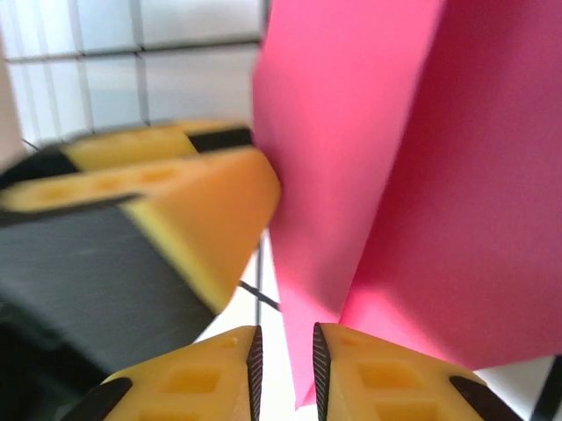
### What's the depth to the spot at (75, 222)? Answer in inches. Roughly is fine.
3 inches.

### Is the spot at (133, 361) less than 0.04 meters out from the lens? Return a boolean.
False

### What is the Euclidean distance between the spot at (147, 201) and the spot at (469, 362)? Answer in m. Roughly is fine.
0.09 meters.

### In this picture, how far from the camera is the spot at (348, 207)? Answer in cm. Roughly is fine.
10 centimeters.

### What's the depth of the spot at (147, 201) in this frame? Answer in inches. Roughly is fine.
3 inches.

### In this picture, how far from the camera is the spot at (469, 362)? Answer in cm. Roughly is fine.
9 centimeters.

